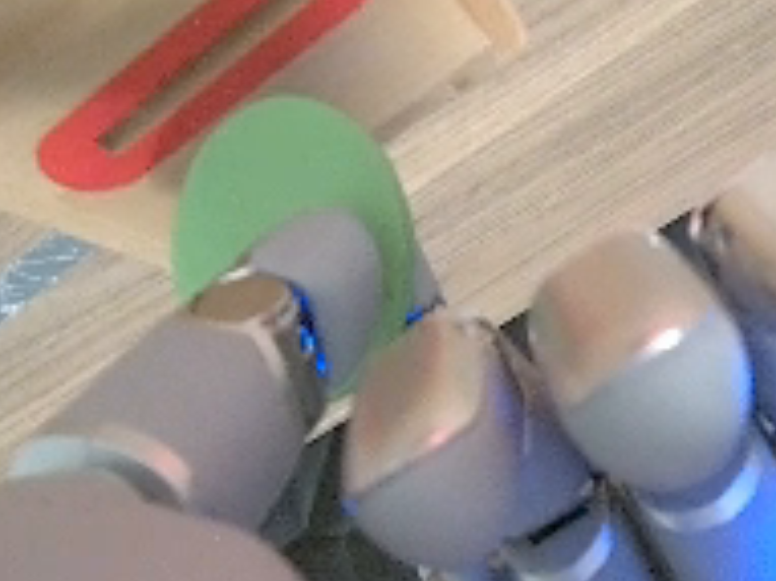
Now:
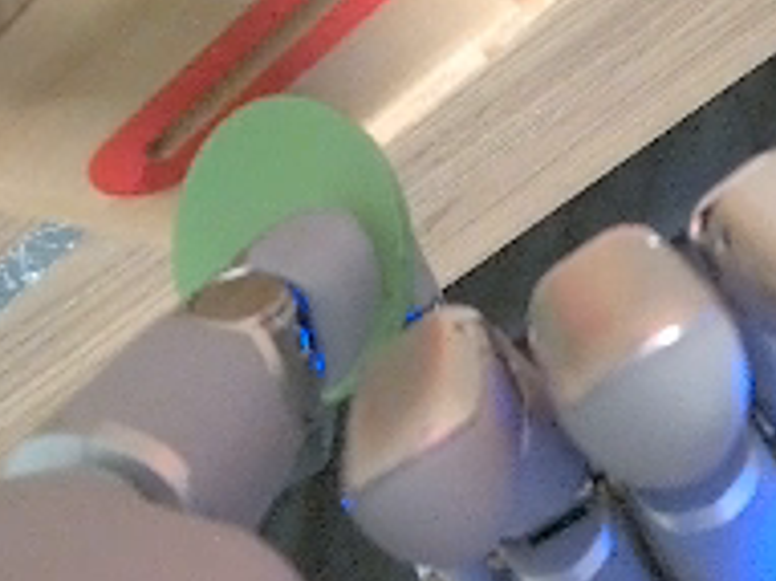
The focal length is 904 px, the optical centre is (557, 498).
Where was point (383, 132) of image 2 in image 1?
hidden
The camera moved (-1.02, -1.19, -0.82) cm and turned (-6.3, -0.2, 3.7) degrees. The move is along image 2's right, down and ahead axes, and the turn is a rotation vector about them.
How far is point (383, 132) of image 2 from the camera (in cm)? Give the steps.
Match in image 1: hidden, so can't triangulate
Depth by eye: about 18.3 cm
